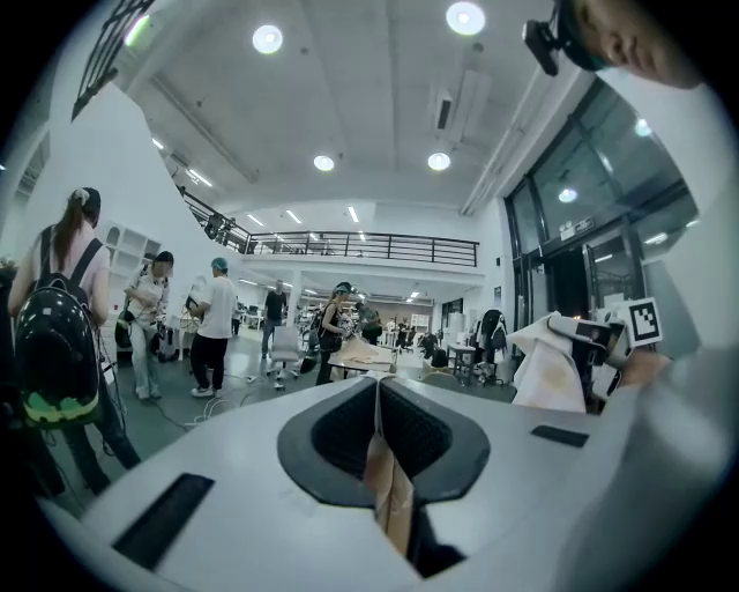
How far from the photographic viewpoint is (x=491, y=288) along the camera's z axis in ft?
12.793

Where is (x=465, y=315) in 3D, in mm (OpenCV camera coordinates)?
(2643, 666, 4622)

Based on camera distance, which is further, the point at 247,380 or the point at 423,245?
the point at 423,245

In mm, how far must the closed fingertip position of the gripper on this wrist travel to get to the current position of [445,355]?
3937

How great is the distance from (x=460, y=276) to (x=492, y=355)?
226.7 centimetres

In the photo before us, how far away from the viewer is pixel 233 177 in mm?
5053

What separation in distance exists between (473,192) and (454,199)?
0.843 meters

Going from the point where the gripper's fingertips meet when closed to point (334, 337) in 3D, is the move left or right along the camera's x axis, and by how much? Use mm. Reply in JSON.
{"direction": "left", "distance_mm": 502}

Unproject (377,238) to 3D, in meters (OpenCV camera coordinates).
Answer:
(0.104, -1.628, 5.188)

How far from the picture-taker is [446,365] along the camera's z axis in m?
3.446

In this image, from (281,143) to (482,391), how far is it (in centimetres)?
815.8

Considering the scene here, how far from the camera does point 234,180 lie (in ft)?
17.202

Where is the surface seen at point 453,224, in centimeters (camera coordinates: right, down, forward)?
(246.8, -208.1, 493.2)

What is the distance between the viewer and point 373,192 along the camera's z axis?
16.724ft

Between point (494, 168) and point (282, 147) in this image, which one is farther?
point (282, 147)

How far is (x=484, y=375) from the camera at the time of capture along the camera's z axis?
317.0 cm

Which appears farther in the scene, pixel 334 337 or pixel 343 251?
pixel 343 251

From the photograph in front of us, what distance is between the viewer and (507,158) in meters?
2.650

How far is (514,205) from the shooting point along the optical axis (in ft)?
11.229

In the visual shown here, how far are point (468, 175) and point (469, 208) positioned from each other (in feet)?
3.706

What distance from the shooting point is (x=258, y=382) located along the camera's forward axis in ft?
7.376

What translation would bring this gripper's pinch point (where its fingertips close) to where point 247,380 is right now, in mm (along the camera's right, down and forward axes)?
(-1946, 1320, 2051)

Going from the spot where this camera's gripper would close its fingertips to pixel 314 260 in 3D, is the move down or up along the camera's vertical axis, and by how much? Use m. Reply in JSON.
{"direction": "up", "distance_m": 0.980}

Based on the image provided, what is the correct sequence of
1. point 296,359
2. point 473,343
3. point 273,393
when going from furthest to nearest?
point 473,343, point 296,359, point 273,393

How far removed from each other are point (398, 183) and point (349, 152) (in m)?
1.832

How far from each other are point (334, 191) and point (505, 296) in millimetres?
5780

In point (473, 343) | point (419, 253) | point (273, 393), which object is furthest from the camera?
point (419, 253)
